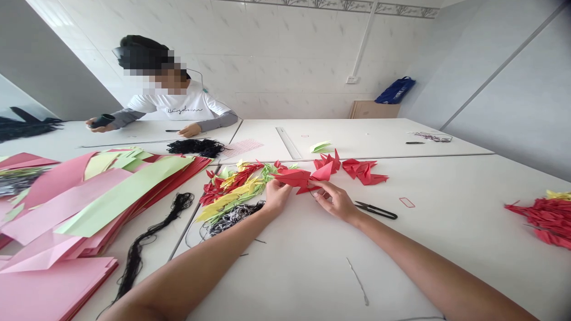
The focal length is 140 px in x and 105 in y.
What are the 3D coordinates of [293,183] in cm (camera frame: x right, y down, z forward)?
(2.0, 7.3, 35.2)

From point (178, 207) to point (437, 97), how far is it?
6.741 ft

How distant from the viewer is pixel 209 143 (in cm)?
64.8

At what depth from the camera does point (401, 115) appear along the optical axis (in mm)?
1729

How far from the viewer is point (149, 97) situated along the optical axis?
877 millimetres

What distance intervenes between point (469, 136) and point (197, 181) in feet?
6.753

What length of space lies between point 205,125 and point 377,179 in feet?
2.858

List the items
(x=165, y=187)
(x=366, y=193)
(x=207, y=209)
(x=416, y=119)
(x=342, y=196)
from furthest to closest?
(x=416, y=119) → (x=165, y=187) → (x=366, y=193) → (x=207, y=209) → (x=342, y=196)

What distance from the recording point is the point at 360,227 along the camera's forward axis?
11.66 inches

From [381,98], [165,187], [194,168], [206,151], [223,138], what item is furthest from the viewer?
[381,98]

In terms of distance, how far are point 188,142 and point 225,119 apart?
0.353 metres

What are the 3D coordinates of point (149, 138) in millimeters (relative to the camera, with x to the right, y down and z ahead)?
(-651, -139, 747)

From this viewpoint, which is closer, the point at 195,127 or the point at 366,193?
the point at 366,193

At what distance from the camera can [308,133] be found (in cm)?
80.2

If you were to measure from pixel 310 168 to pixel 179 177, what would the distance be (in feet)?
1.447

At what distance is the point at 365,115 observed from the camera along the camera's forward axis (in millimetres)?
1838

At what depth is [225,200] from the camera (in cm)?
38.9

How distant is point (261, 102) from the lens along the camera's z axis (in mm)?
1812

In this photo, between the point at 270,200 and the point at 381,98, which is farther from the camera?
the point at 381,98

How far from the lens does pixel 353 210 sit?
31.1 cm

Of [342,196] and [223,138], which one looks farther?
[223,138]

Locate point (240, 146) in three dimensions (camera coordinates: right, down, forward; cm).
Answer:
(-19.8, -8.3, 66.5)

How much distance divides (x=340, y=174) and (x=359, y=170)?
7.7cm
